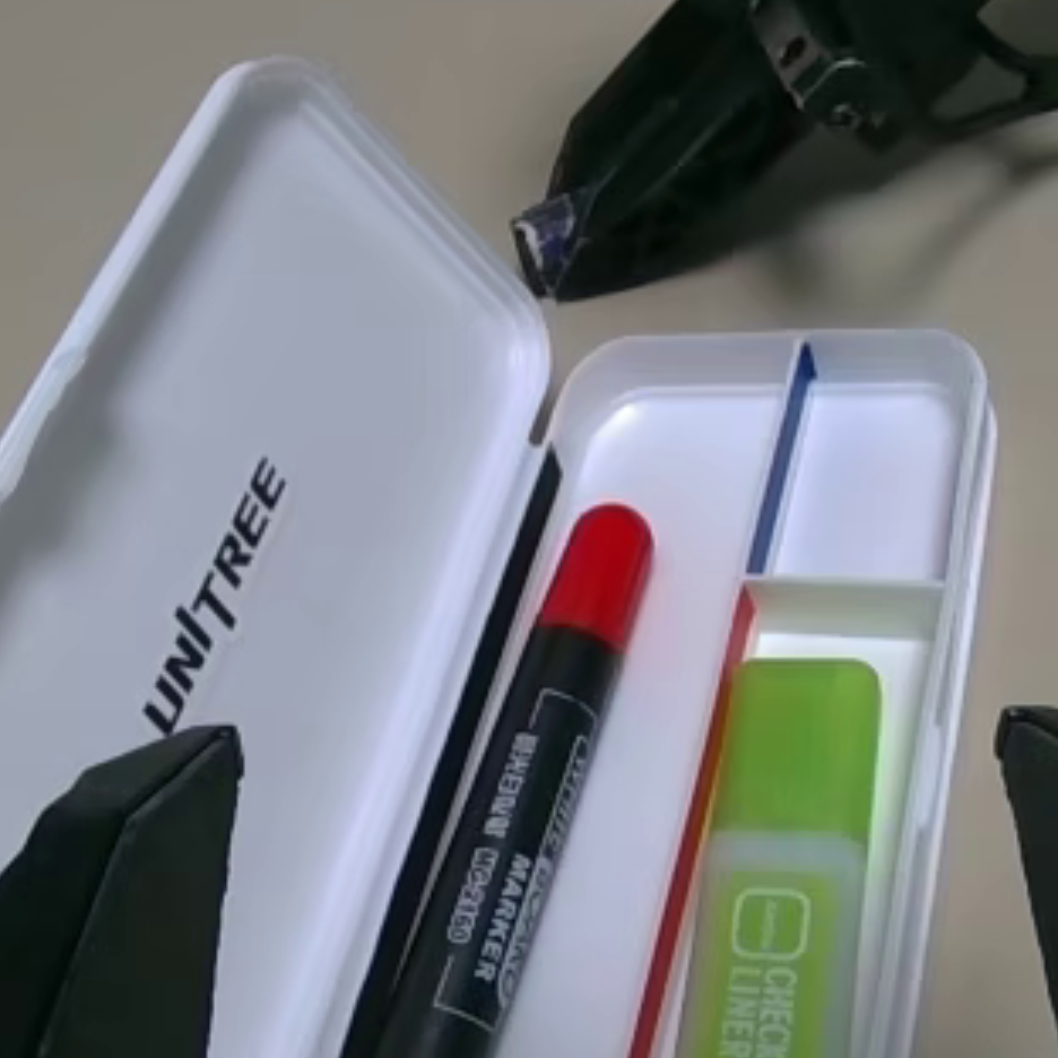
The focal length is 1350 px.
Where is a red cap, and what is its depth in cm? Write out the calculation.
Pixel: (598, 574)
Edges: (561, 558), (641, 585)
Apparent size = sqrt((641 - 561)^2 + (585 - 558)^2) = 84 px
True size ≈ 1.6 cm
Depth = focal length * true size / apparent size = 1350 * 1.6 / 84 = 25.7 cm
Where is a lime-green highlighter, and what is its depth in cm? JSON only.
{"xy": [778, 957], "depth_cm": 20.4}
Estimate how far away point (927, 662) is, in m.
0.23
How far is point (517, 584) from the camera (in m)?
0.27
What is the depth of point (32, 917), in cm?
9.1
